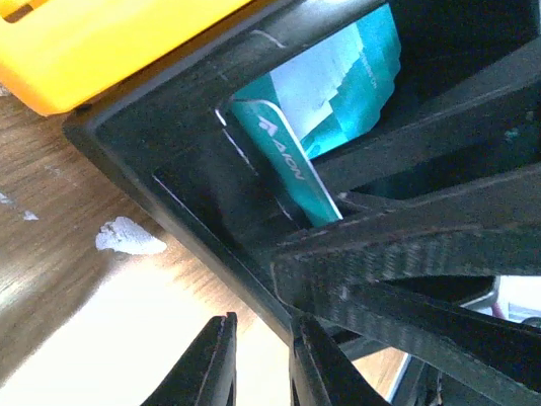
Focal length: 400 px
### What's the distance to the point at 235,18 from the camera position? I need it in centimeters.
The camera is 6.0 centimeters from the point at 235,18.

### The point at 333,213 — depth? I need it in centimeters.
That's 10.3 centimeters.

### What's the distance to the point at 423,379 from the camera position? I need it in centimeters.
It's roughly 30.3 centimeters from the lens.

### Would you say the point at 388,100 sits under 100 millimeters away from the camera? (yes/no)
No

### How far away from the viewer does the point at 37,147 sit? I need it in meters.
Roughly 0.093 meters.

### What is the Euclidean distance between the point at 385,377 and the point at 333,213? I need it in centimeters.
Straight line: 21.0 centimeters.

